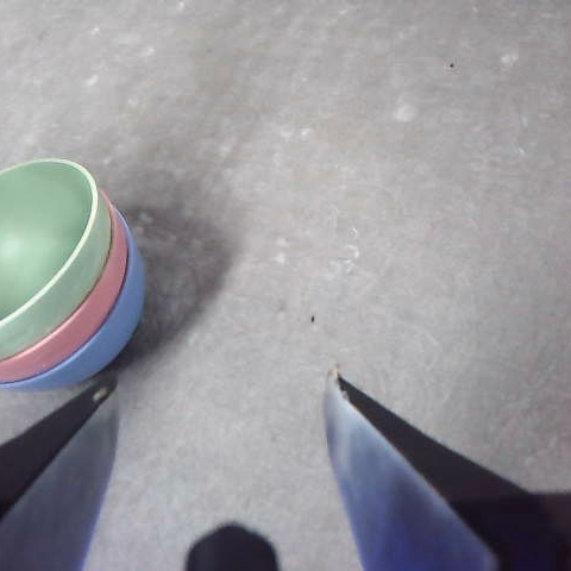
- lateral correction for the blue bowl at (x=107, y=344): Left.
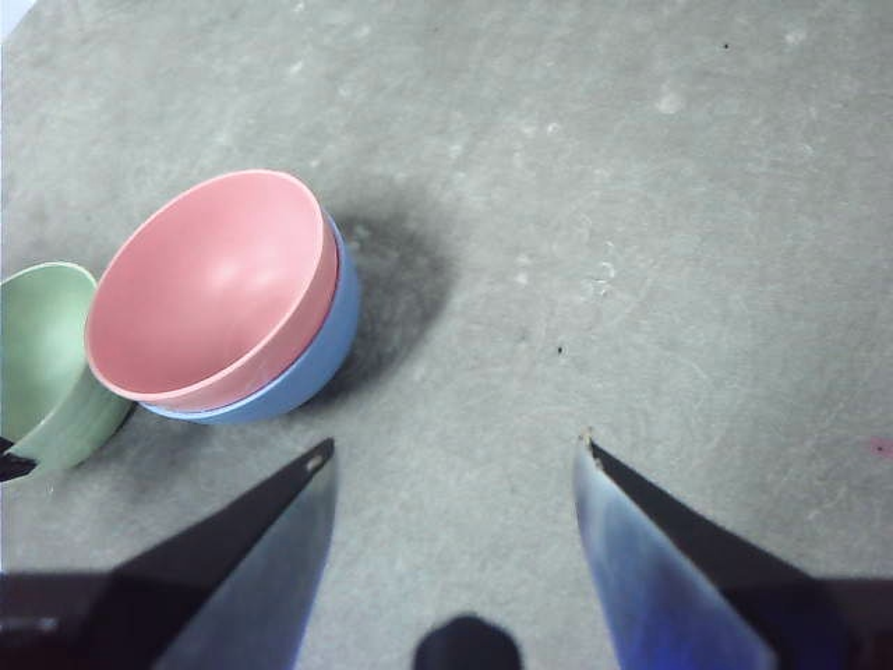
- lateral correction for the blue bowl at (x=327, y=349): Left.
